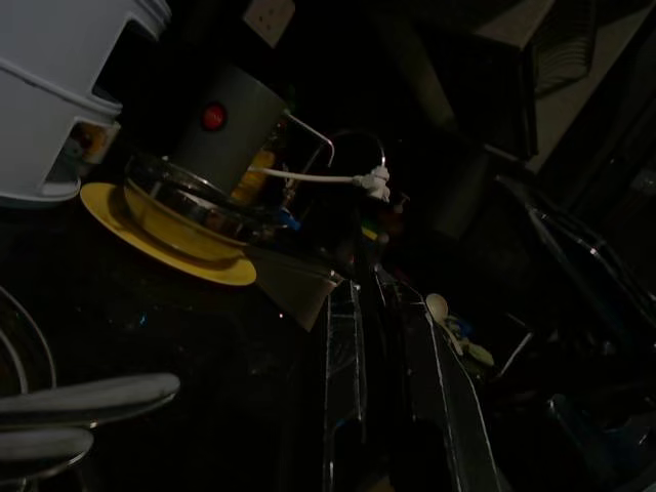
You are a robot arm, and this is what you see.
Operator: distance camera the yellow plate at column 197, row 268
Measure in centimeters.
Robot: Around 44.4 cm.
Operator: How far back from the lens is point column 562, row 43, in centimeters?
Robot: 82.2 cm from the camera.
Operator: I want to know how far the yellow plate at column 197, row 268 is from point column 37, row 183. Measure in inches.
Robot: My estimate is 6.3 in.
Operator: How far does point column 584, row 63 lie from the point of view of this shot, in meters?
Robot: Somewhere near 0.865 m.
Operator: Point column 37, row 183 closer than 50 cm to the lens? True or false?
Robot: True.
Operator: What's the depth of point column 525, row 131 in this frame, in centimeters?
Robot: Approximately 84.3 cm.
